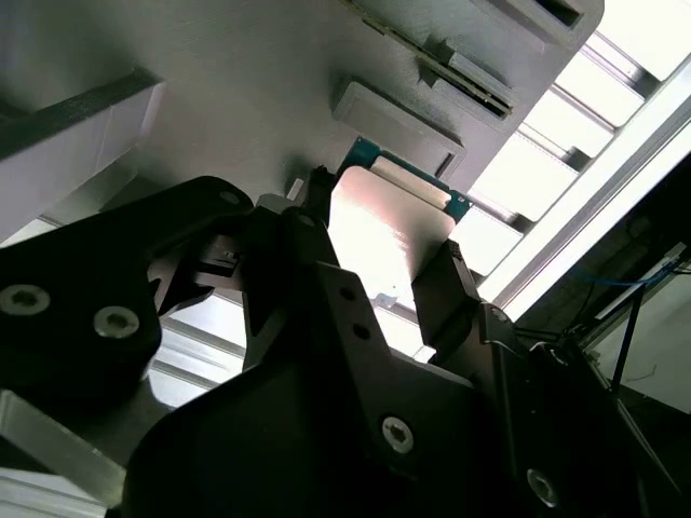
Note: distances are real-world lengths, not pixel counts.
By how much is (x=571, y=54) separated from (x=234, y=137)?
0.478 feet

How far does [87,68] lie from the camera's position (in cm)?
17.6

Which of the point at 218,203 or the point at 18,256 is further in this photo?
the point at 218,203

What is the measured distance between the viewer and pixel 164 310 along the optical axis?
10.7 centimetres

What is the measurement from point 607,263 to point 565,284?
0.397 feet

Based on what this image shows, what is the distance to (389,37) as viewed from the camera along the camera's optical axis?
6.64 inches

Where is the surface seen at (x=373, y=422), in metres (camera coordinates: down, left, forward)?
(0.024, -0.004, 0.063)

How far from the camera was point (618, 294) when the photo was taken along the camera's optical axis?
1.029 meters

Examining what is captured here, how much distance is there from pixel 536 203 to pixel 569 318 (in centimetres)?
122.6

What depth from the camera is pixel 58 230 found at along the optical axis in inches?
3.03

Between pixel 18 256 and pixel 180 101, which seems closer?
pixel 18 256

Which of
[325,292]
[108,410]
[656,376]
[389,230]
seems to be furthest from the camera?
[656,376]

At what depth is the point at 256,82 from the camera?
0.179 meters

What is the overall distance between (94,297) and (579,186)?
0.699ft

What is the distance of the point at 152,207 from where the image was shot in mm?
93

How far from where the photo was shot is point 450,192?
14.7cm

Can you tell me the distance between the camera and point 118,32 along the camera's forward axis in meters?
0.168

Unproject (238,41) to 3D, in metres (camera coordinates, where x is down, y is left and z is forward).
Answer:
(-0.086, 0.042, 0.170)

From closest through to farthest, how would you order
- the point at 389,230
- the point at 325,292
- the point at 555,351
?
the point at 325,292, the point at 555,351, the point at 389,230

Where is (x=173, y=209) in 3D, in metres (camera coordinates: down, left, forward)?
(-0.010, 0.038, 0.095)

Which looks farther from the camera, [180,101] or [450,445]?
[180,101]

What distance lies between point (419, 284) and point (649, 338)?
132.3 cm

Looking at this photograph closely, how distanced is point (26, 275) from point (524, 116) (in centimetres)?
18.6
